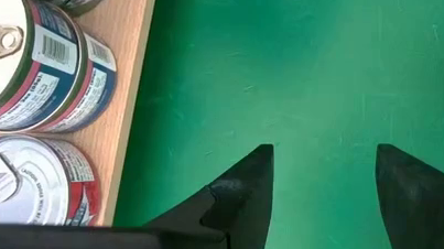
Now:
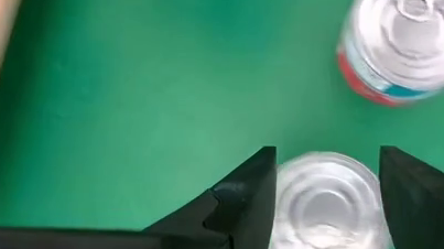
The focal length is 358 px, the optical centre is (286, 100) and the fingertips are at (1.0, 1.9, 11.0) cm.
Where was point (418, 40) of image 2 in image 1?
out of view
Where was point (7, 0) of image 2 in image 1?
[136, 55]
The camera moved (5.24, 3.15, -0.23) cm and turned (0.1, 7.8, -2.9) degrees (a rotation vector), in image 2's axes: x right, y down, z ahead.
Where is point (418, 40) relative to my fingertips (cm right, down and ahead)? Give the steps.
Same point in image 1: out of view, so can't triangulate
Depth ≈ 22.4 cm
Right of the camera = (x - centre x) × depth / focal length = (418 - 286) × 22.4 / 358 = 8.3 cm
Down from the camera = (y - centre y) × depth / focal length = (40 - 100) × 22.4 / 358 = -3.8 cm
Offset = (right, down, depth) - fingertips = (8.3, -3.8, 22.4) - (1.0, 1.9, 11.0) = (7.3, -5.7, 11.4) cm
Would the fingertips close on that exact spot? no
